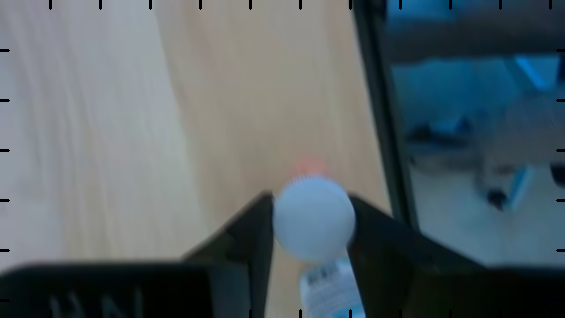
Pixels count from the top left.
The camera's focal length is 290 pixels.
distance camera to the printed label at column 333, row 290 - 14.2 cm
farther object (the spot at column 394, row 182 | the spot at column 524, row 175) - the spot at column 524, row 175
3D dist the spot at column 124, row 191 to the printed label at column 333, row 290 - 13.1 cm
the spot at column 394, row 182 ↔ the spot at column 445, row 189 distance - 105.6 cm
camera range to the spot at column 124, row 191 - 16.8 cm
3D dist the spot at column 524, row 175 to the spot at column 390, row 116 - 114.3 cm
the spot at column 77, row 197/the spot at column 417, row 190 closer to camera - the spot at column 77, row 197
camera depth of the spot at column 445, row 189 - 109.1 cm
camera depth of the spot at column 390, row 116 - 19.0 cm
